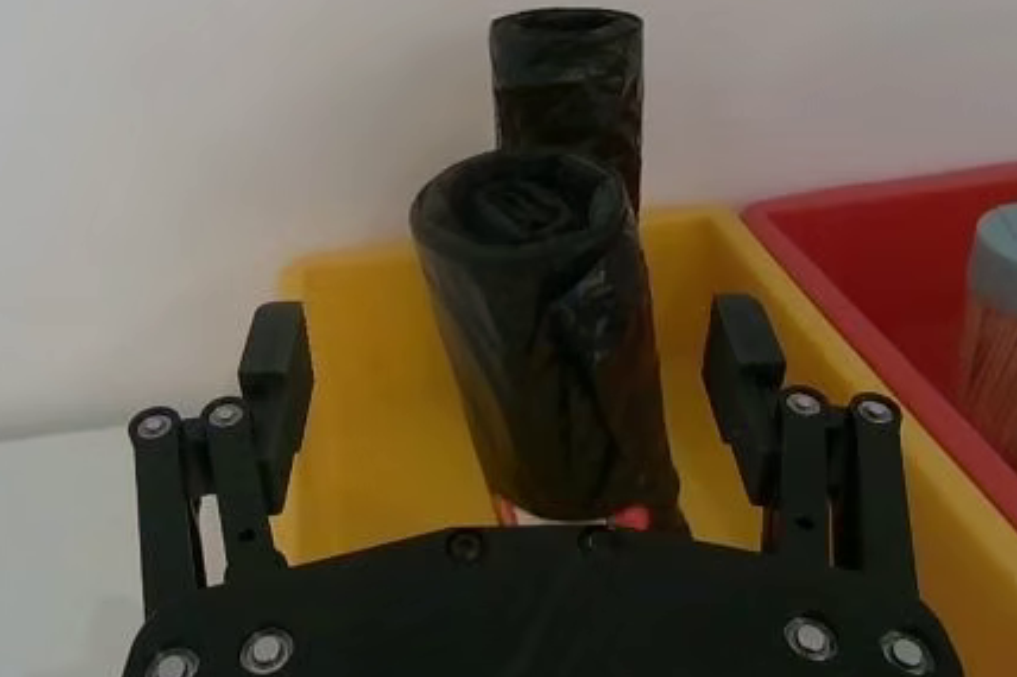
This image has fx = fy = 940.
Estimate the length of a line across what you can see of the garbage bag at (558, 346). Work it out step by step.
Real size ≈ 3.9 cm
Opposite edges: (454, 371), (653, 324)
Size in pixels = sqrt((653 - 454)^2 + (371 - 324)^2) = 204 px
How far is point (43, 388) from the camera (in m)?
0.36
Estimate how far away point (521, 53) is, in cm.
26.9
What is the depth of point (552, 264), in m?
0.16
